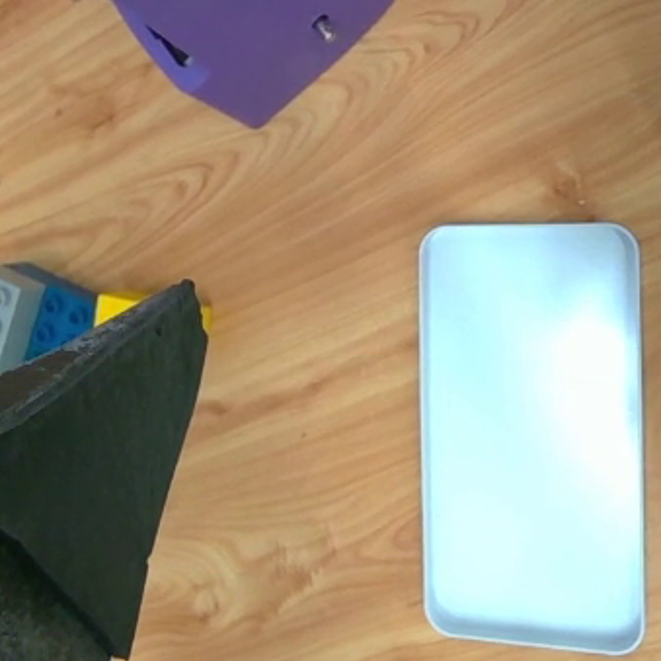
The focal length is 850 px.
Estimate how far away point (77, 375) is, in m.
0.10
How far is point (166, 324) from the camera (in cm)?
12.8
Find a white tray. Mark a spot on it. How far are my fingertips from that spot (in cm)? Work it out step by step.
Where the fingertips would meet: at (443, 306), depth ≈ 14.9 cm
White tray: at (531, 349), depth ≈ 38.6 cm
Ahead = object depth − fingertip depth = 38.6 − 14.9 = 23.7 cm
Right of the fingertips ≈ 3.8 cm
Down from the fingertips ≈ 4.8 cm
Total distance = √(ahead² + right² + down²) = √(23.7² + 3.8² + 4.8²) = 24.5 cm
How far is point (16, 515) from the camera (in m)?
0.08
